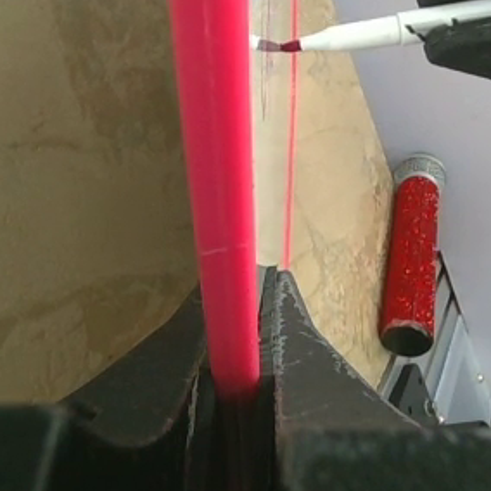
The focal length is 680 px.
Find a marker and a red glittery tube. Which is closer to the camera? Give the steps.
Marker: at (405, 28), depth ≈ 19.2 cm
Red glittery tube: at (405, 331), depth ≈ 50.6 cm
Depths: 19.2 < 50.6
Closer to the camera: marker
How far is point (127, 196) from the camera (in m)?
0.287
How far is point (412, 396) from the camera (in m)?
0.502
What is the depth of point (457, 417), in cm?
61.3
